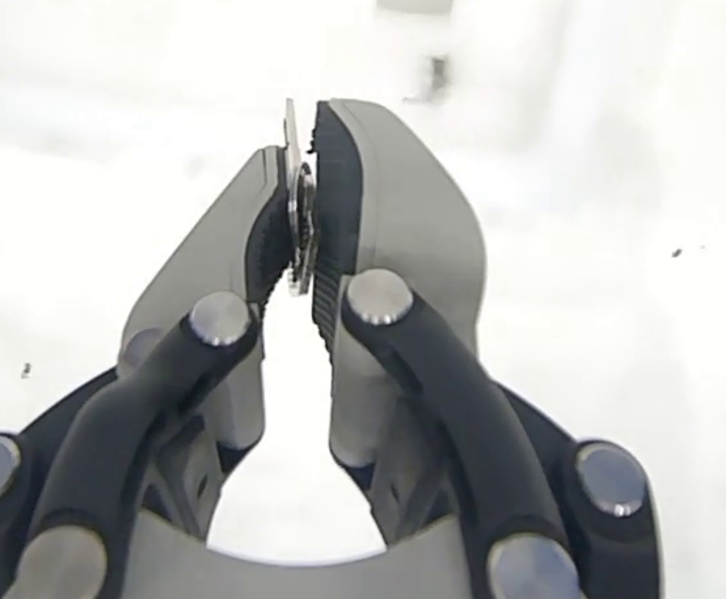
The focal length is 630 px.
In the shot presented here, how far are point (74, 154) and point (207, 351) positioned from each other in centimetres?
21.7

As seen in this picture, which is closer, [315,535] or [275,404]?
[275,404]

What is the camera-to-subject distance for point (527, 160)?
0.20 meters

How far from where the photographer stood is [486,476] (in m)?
0.07

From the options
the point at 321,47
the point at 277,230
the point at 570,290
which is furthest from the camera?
the point at 570,290

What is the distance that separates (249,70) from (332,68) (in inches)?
1.10

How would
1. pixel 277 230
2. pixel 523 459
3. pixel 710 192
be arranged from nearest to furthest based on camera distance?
pixel 523 459, pixel 277 230, pixel 710 192

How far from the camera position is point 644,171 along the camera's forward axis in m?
0.24

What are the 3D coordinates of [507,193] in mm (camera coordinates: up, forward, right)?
(42, 252, 57)

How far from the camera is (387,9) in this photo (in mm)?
182

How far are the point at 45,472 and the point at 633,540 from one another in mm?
66

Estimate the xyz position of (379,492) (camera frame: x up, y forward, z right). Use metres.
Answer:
(-0.027, 0.100, 0.002)

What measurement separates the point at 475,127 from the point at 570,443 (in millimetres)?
137

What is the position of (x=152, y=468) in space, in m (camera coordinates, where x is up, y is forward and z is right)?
(-0.018, 0.074, -0.024)

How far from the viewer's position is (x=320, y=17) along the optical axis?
0.607 ft

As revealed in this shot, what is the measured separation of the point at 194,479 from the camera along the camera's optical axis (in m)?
0.09

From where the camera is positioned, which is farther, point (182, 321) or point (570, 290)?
point (570, 290)

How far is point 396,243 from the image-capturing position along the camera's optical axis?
0.10 meters

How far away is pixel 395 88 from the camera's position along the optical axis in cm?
19.6

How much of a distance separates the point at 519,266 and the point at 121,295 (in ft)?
0.61

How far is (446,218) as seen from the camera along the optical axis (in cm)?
9.9

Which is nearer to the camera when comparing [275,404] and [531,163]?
[531,163]

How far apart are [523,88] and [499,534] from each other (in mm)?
154
